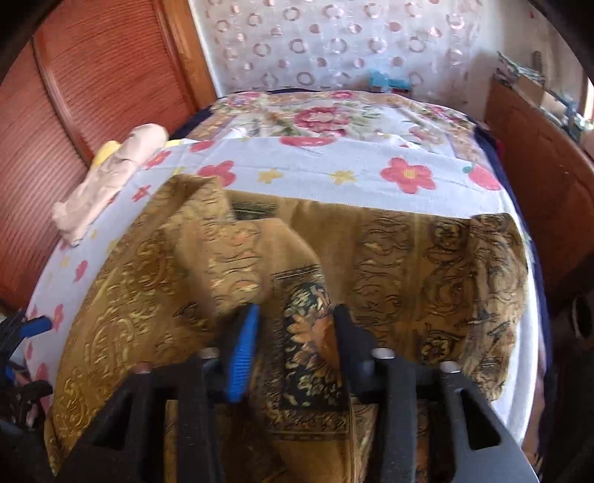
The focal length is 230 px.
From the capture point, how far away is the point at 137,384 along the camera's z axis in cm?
5.2

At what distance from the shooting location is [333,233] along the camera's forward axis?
13.1 cm

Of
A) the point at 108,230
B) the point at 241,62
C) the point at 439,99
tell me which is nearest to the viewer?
the point at 108,230

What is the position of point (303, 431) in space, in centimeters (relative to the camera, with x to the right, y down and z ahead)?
(0.3, 6.8, 6.8)

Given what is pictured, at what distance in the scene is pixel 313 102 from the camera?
36.82 inches

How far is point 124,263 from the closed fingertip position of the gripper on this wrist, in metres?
0.14

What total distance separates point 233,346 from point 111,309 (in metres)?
0.13

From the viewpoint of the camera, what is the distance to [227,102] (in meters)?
1.03

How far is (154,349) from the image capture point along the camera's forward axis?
112mm

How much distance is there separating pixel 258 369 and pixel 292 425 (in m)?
0.03

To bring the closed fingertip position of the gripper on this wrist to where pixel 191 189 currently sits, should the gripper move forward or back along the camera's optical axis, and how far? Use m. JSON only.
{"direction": "forward", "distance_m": 0.044}

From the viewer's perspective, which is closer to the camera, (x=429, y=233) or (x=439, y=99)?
(x=429, y=233)

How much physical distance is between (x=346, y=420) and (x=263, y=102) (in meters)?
1.29

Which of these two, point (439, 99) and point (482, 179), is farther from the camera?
point (439, 99)

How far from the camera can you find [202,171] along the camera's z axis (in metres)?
0.23

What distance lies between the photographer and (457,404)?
0.04 metres

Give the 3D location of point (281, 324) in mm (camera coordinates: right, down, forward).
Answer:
(-6, 30, 93)

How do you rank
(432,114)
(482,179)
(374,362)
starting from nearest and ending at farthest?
(374,362) < (482,179) < (432,114)

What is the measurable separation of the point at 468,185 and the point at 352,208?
0.403ft

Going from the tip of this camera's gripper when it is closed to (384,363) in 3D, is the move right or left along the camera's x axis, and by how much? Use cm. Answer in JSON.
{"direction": "right", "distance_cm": 2.8}

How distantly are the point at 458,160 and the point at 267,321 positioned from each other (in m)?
0.23

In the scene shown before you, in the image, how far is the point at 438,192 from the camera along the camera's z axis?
0.501ft

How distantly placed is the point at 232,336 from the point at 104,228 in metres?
0.26

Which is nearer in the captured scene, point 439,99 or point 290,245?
point 290,245

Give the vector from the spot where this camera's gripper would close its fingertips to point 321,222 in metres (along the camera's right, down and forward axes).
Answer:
(0.014, -0.055, 0.008)

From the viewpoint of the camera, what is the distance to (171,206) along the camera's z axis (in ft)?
0.57

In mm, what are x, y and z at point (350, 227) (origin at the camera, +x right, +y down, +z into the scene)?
(31, -15, 129)
